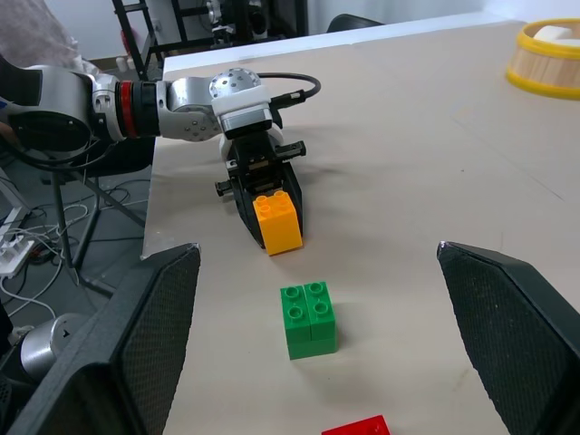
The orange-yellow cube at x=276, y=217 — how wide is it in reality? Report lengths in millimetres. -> 29 mm
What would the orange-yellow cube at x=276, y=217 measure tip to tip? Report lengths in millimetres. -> 48 mm
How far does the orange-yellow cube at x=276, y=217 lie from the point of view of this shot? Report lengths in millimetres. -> 281 mm
